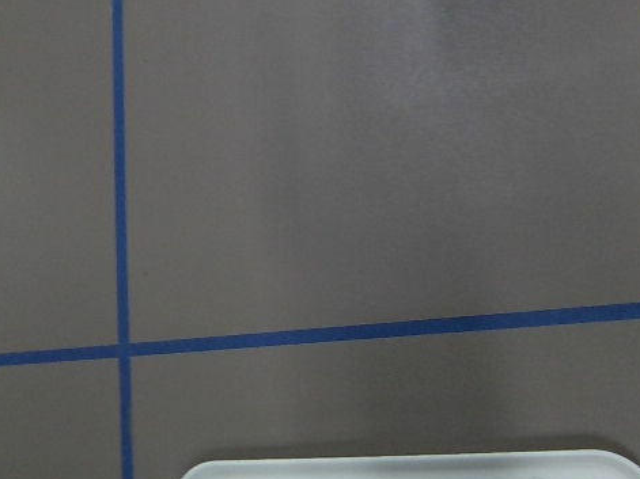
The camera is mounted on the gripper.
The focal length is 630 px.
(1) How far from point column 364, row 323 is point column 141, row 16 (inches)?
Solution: That's roughly 12.6 inches.
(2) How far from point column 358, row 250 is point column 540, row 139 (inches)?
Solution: That's roughly 5.5 inches.
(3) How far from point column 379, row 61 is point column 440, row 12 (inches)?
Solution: That's roughly 2.1 inches.
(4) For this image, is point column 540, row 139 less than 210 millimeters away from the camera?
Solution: no
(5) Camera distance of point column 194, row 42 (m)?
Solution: Roughly 0.510 meters.
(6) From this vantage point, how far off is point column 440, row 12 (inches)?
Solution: The camera is 18.0 inches from point column 440, row 12.
